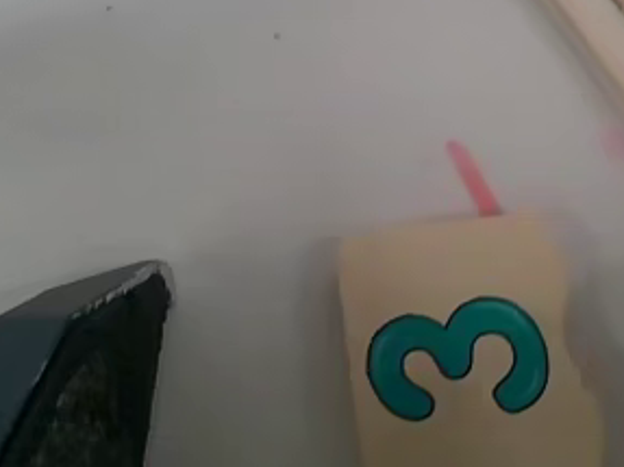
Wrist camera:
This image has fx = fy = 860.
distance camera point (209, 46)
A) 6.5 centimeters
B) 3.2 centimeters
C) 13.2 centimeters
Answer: C) 13.2 centimeters
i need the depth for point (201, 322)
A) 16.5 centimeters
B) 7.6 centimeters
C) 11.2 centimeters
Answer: C) 11.2 centimeters
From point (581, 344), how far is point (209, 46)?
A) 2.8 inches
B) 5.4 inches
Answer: A) 2.8 inches
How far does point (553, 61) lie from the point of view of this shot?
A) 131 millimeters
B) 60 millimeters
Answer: A) 131 millimeters
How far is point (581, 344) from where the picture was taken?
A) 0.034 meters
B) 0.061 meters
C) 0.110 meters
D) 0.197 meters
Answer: C) 0.110 meters
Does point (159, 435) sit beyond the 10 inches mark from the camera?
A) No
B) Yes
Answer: A) No
